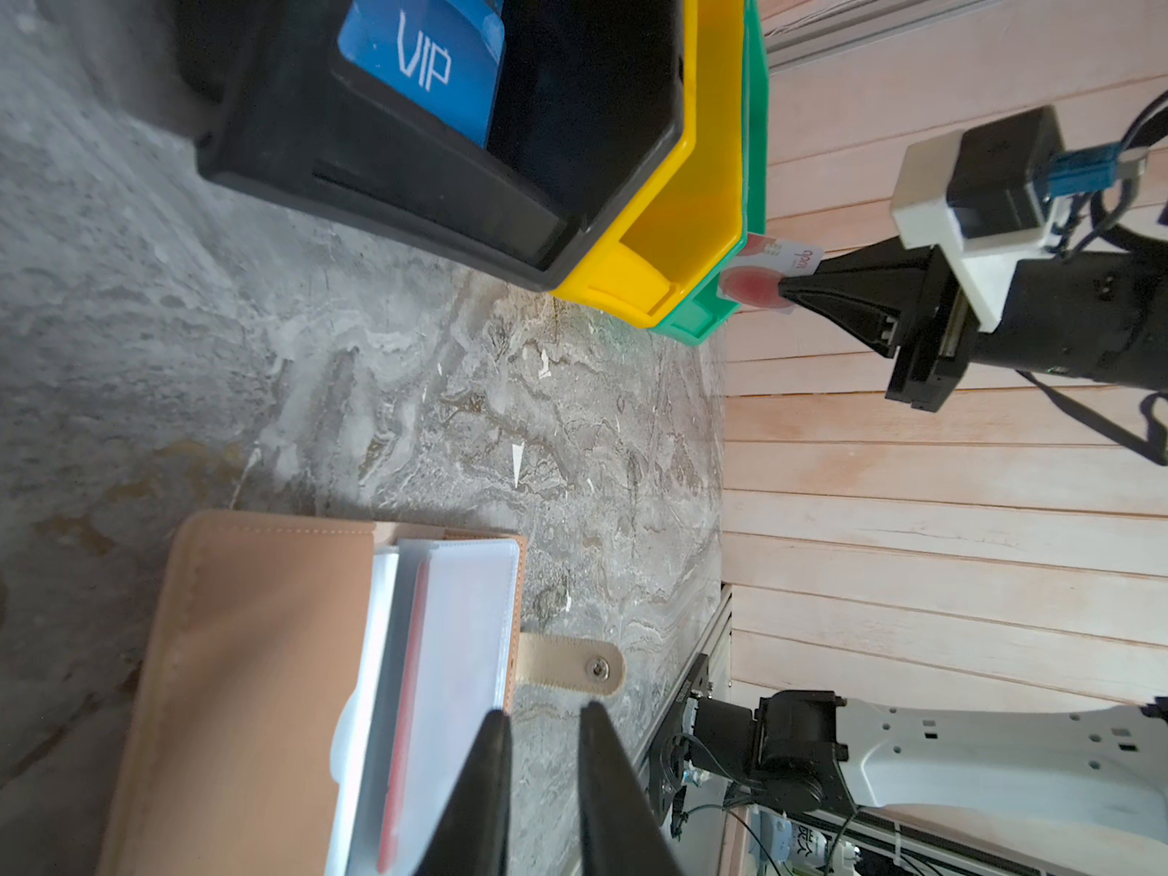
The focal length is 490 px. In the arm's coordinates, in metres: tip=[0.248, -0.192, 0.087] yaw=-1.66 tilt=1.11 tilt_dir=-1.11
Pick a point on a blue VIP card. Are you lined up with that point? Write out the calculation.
Blue VIP card: pixel (423, 60)
Going straight down, the gripper lands at: (335, 672)
Error right in the image: about 0.023 m
Error up in the image: about 0.158 m
Image right, in the arm's axes = (cos(yaw), sin(yaw)) = (cos(-1.66), sin(-1.66)) = (-0.089, -0.996)
Image up, in the arm's axes = (-sin(yaw), cos(yaw)) = (0.996, -0.089)
Move = error right * image right + error up * image up = 0.023 * (-0.089, -0.996) + 0.158 * (0.996, -0.089) = (0.155, -0.037) m
New position = tip + move = (0.248, -0.192) + (0.155, -0.037) = (0.403, -0.229) m
Distance to move = sqrt(0.155^2 + (-0.037)^2) = 0.159 m
Lined up (within 0.02 m)? 0.159 >= 0.02, so no
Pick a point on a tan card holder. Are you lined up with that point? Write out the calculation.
Tan card holder: pixel (253, 683)
Going straight down, the gripper lands at: (335, 672)
Error right in the image: about -0.023 m
Error up in the image: about 0.006 m (measured parallel to the ground, though from here the point appears below the landing spot)
Image right, in the arm's axes = (cos(yaw), sin(yaw)) = (cos(-1.66), sin(-1.66)) = (-0.089, -0.996)
Image up, in the arm's axes = (-sin(yaw), cos(yaw)) = (0.996, -0.089)
Move = error right * image right + error up * image up = -0.023 * (-0.089, -0.996) + 0.006 * (0.996, -0.089) = (0.008, 0.022) m
New position = tip + move = (0.248, -0.192) + (0.008, 0.022) = (0.256, -0.170) m
Distance to move = sqrt(0.008^2 + 0.022^2) = 0.023 m
Lined up (within 0.02 m)? 0.023 >= 0.02, so no
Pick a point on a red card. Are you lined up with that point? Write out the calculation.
Red card: pixel (405, 721)
Going straight down, the gripper lands at: (335, 672)
Error right in the image: about 0.027 m
Error up in the image: about -0.024 m
Image right, in the arm's axes = (cos(yaw), sin(yaw)) = (cos(-1.66), sin(-1.66)) = (-0.089, -0.996)
Image up, in the arm's axes = (-sin(yaw), cos(yaw)) = (0.996, -0.089)
Move = error right * image right + error up * image up = 0.027 * (-0.089, -0.996) + (-0.024) * (0.996, -0.089) = (-0.026, -0.025) m
New position = tip + move = (0.248, -0.192) + (-0.026, -0.025) = (0.222, -0.217) m
Distance to move = sqrt((-0.026)^2 + (-0.025)^2) = 0.036 m
Lined up (within 0.02 m)? 0.036 >= 0.02, so no
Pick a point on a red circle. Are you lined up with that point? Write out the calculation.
Red circle: pixel (761, 272)
Going straight down, the gripper lands at: (335, 672)
Error right in the image: about 0.267 m
Error up in the image: about 0.165 m
Image right, in the arm's axes = (cos(yaw), sin(yaw)) = (cos(-1.66), sin(-1.66)) = (-0.089, -0.996)
Image up, in the arm's axes = (-sin(yaw), cos(yaw)) = (0.996, -0.089)
Move = error right * image right + error up * image up = 0.267 * (-0.089, -0.996) + 0.165 * (0.996, -0.089) = (0.141, -0.281) m
New position = tip + move = (0.248, -0.192) + (0.141, -0.281) = (0.389, -0.473) m
Distance to move = sqrt(0.141^2 + (-0.281)^2) = 0.314 m
Lined up (within 0.02 m)? 0.314 >= 0.02, so no
